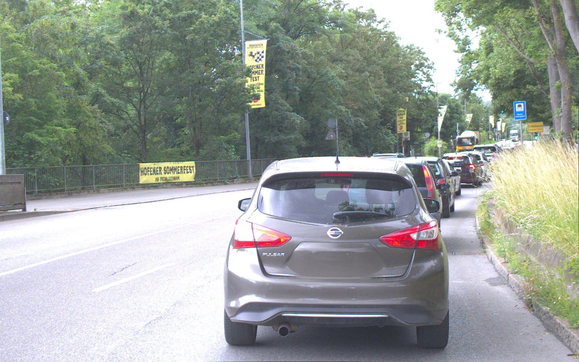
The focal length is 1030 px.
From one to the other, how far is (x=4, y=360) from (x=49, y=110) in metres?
32.8

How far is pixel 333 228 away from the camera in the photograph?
25.2ft

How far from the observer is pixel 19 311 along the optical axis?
10.2 metres

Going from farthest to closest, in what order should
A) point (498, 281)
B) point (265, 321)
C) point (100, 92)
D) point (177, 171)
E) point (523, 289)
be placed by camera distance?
point (177, 171)
point (100, 92)
point (498, 281)
point (523, 289)
point (265, 321)

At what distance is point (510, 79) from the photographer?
2356 inches

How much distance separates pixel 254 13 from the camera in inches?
2312

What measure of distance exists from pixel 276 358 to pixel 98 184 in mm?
35444

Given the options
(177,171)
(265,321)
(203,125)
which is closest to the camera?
(265,321)

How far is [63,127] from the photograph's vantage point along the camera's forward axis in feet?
129

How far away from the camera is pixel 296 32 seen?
73.2m

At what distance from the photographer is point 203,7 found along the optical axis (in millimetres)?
52333

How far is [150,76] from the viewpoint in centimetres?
5135

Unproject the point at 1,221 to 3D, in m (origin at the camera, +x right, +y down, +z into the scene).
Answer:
(-6.45, 0.99, 23.30)

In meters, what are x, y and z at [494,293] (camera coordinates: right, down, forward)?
(2.31, 1.29, 11.54)

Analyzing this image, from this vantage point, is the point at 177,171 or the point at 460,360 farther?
the point at 177,171

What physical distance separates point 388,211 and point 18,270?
7482 mm

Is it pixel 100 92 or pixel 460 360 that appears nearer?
pixel 460 360

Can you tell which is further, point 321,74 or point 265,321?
point 321,74

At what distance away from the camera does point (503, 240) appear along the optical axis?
15.9m

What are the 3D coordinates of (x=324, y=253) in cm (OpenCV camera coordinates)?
(27, 56, 763)

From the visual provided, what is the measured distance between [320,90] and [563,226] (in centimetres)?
5543

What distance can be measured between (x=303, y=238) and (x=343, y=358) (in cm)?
100

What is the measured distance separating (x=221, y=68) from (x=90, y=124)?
1109 cm
